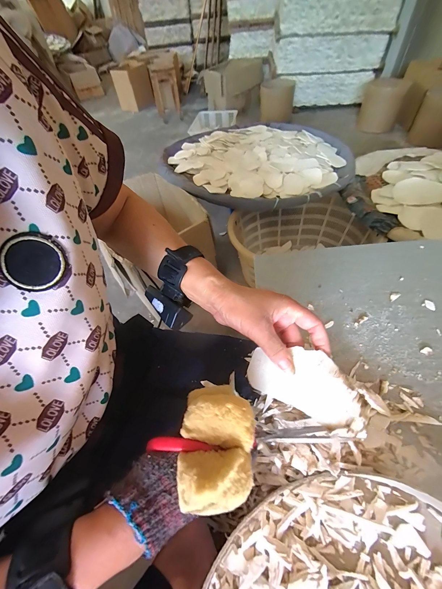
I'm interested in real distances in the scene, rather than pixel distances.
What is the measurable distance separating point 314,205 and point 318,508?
1130 mm

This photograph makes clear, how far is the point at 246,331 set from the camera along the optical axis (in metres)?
0.255

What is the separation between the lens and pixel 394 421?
0.961ft

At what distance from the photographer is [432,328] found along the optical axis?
1.178 ft

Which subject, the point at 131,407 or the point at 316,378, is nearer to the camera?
the point at 316,378

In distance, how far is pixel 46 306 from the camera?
161 millimetres

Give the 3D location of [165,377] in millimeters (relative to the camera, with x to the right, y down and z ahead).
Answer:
(-82, 122, 362)

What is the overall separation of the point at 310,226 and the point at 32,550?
4.148ft

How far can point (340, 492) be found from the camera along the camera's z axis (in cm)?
24.8

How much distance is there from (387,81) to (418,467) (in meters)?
2.832

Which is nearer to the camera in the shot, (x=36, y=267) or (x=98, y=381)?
(x=36, y=267)

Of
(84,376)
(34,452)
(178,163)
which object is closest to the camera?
(34,452)

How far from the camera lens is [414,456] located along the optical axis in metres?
0.272

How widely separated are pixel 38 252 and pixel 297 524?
329mm

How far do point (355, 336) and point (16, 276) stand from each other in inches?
15.71

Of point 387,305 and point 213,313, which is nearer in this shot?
point 213,313

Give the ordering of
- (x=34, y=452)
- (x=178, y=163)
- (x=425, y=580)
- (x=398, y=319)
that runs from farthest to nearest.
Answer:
(x=178, y=163)
(x=398, y=319)
(x=425, y=580)
(x=34, y=452)

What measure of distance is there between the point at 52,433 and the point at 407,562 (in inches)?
12.76

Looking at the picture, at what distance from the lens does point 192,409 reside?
0.660 ft

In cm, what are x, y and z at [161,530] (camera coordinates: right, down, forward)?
(-4.4, 17.5, 18.3)

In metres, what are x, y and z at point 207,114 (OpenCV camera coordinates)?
(-0.129, -1.757, 2.398)

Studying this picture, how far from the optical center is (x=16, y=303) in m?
0.156

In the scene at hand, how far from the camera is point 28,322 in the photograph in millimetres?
158
